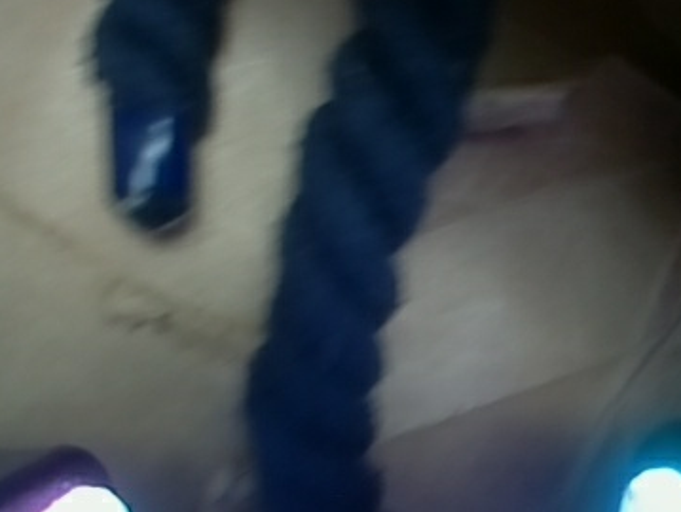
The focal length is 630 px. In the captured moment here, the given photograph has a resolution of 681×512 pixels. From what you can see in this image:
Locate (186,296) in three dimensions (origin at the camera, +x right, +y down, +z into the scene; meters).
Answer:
(-0.022, 0.006, 0.090)

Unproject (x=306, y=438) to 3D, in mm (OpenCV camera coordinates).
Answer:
(-4, 23, 78)

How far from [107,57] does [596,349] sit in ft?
0.269

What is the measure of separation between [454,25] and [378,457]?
0.197 feet

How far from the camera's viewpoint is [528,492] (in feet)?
0.303

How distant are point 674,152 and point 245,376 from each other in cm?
7.3

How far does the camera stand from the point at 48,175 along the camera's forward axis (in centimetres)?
8.8

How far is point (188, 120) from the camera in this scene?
8.6 cm

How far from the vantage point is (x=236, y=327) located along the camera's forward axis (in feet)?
0.297

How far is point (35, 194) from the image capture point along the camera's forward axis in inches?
3.46

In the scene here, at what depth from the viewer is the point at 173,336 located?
0.295 feet

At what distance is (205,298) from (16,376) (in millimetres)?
29

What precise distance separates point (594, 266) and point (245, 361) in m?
0.055

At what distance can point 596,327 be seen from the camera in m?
0.095

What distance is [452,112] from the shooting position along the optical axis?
0.259 feet

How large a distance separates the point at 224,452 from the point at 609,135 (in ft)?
0.246

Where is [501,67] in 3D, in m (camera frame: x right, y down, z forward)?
(0.023, -0.027, 0.091)

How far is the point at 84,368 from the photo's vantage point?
0.289 feet
